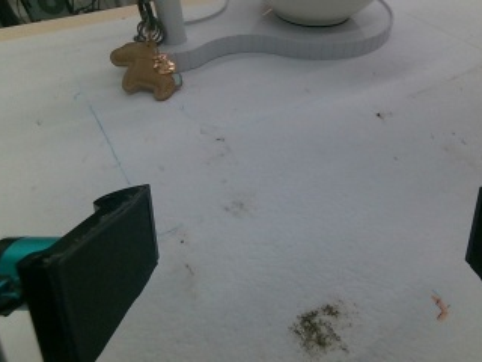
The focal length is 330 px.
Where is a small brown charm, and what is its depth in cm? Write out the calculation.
Location: (151, 76)
Edges: (122, 83), (168, 60)
Apparent span = sqrt((168 - 122)^2 + (83 - 60)^2) = 51 px
True span: about 3.7 cm
Depth = focal length * true span / apparent span = 330 * 3.7 / 51 = 23.9 cm
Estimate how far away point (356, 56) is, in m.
0.291
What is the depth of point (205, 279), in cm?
14.9
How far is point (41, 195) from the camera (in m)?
0.175
